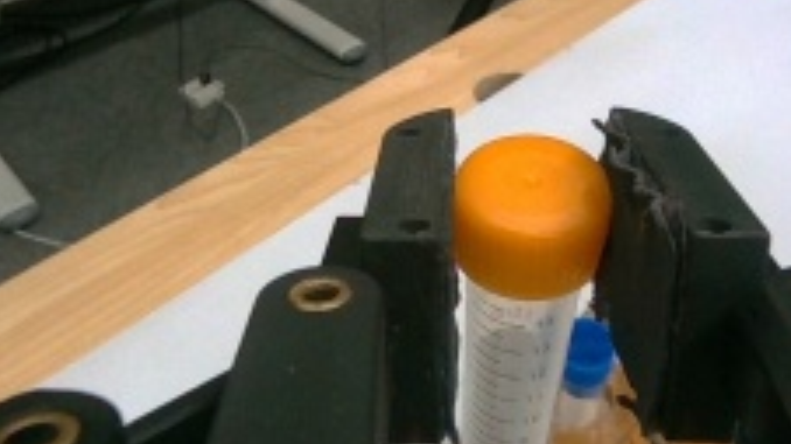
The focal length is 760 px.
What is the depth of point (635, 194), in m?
0.084
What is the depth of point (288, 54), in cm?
173.3
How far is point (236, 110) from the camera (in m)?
1.569
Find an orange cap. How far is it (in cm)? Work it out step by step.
Position in the image: (533, 204)
Opposite edges: (533, 138), (533, 298)
Span in pixels = 298 - 138 = 160 px
True span ~ 2.0 cm
Distance from the camera = focal length * true span / span in pixels = 760 * 2.0 / 160 = 9.5 cm
